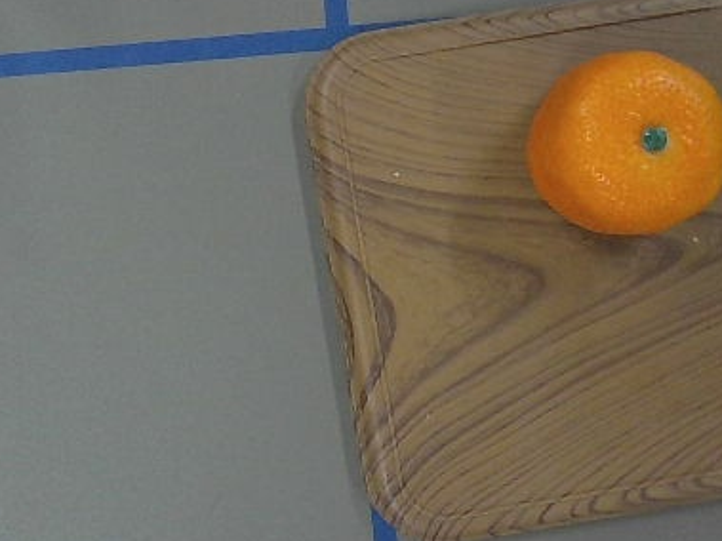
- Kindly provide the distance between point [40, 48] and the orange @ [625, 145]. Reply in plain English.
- I get 24.0 cm.
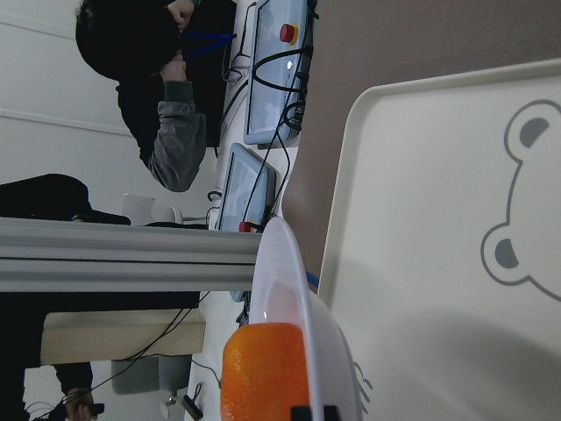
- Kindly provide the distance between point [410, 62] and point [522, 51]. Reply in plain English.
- I get 9.3 cm.
